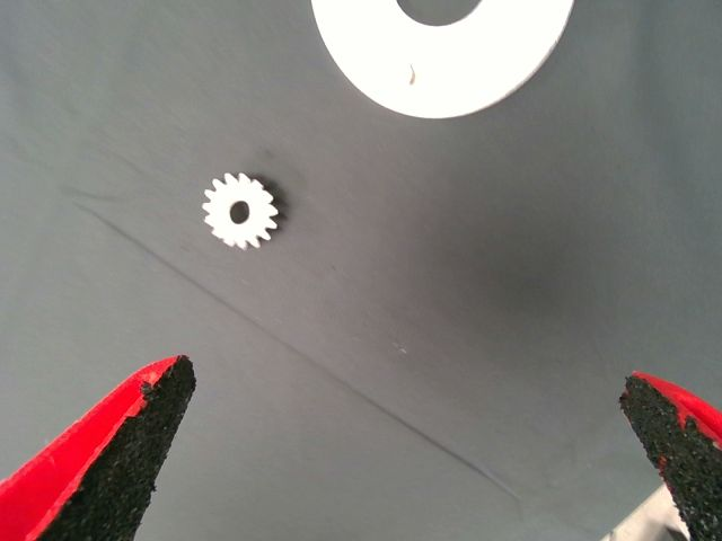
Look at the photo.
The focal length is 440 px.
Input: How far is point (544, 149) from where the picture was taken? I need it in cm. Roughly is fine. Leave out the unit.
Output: 24
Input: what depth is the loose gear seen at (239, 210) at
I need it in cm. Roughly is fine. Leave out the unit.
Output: 25
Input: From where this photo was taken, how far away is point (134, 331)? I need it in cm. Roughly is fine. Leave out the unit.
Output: 30
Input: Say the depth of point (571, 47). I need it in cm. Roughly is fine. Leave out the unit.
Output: 23
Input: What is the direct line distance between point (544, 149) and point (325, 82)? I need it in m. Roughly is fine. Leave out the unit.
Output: 0.13
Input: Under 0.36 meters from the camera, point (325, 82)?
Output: yep
